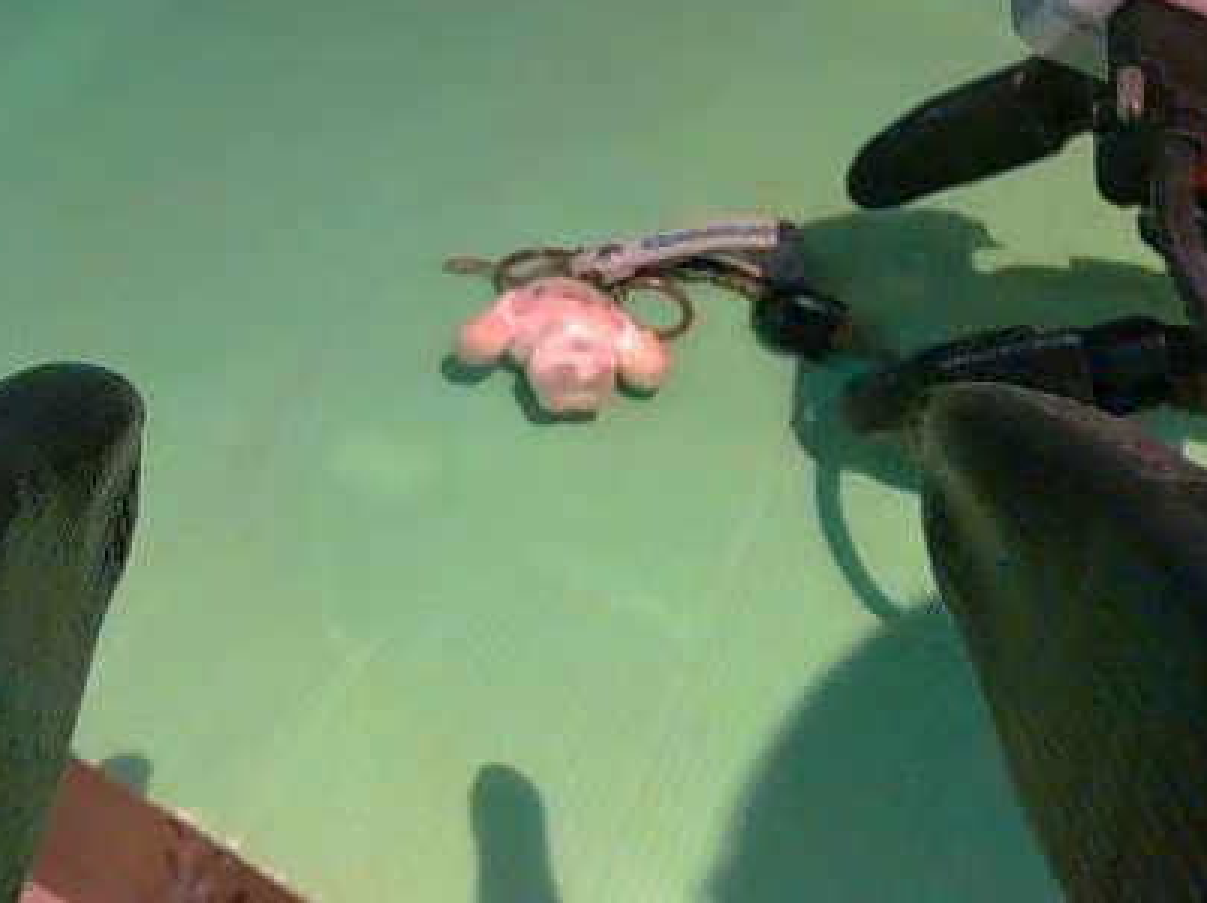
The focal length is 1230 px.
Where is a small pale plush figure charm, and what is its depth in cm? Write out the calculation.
Location: (570, 332)
Edge pixels: (493, 305), (648, 391)
Size in pixels = √((648 - 493)² + (391 - 305)²) = 177 px
Real size ≈ 4.6 cm
Distance from the camera = focal length × real size / size in pixels = 1230 × 4.6 / 177 = 32.0 cm
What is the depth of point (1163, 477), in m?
0.077
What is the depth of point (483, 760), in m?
0.253
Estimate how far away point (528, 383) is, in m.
0.321
